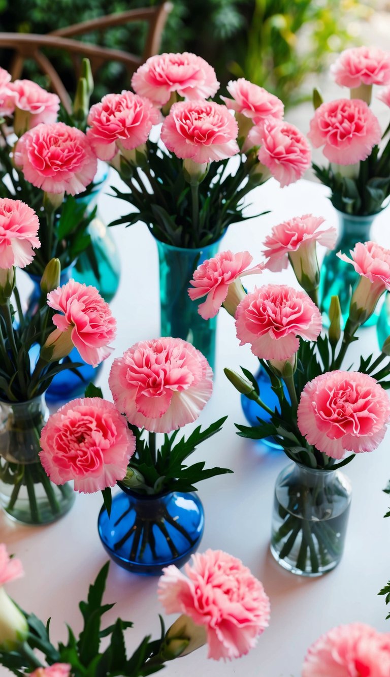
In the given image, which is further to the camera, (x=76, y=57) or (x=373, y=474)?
(x=76, y=57)

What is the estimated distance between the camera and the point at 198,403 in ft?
1.91

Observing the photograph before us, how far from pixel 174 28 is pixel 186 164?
7.77 feet

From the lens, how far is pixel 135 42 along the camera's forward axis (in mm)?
2961

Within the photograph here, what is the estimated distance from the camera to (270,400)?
0.88 metres

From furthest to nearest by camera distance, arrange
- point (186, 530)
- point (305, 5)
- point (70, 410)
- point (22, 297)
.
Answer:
1. point (305, 5)
2. point (22, 297)
3. point (186, 530)
4. point (70, 410)

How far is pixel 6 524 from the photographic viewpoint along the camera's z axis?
801 millimetres

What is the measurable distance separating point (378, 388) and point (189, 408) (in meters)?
0.15

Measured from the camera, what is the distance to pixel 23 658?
1.65ft

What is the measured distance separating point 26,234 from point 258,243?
0.61 meters

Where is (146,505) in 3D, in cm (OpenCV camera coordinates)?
(-5, 16, 71)

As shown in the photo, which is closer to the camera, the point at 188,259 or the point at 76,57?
the point at 188,259

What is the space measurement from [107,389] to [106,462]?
0.39 metres

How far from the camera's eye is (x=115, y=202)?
1.27 m

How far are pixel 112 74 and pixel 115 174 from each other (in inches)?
70.8

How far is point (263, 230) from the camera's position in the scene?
119 centimetres

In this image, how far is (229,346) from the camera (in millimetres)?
1012

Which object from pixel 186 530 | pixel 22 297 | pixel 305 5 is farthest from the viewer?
pixel 305 5

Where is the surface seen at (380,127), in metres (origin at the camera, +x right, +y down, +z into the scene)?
(0.21, -0.24, 0.82)

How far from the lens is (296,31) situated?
9.57 ft

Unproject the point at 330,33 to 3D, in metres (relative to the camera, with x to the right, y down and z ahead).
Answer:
(0.53, -1.20, 2.84)

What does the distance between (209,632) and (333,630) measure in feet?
0.25

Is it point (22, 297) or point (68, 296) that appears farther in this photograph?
point (22, 297)
